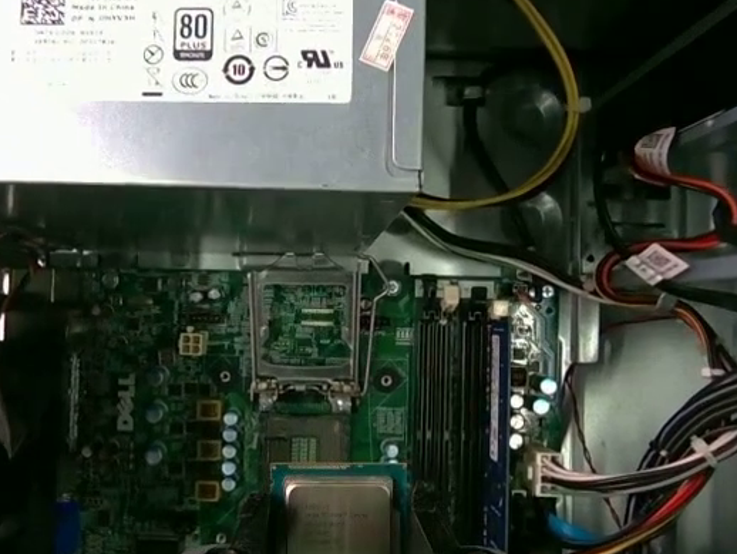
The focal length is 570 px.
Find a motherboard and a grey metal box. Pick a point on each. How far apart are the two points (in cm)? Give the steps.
Motherboard: at (327, 389), depth ~ 25.6 cm
Grey metal box: at (248, 178), depth ~ 12.4 cm
Offset in the image plane ~ 7.2 cm
Depth offset = 25.6 - 12.4 = 13.2 cm
Total distance = sqrt(offset in the image plane**2 + depth offset**2) = sqrt(7.2**2 + 13.2**2) = 15.0 cm
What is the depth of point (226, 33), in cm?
12.4
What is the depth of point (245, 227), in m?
0.184
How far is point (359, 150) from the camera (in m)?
0.123
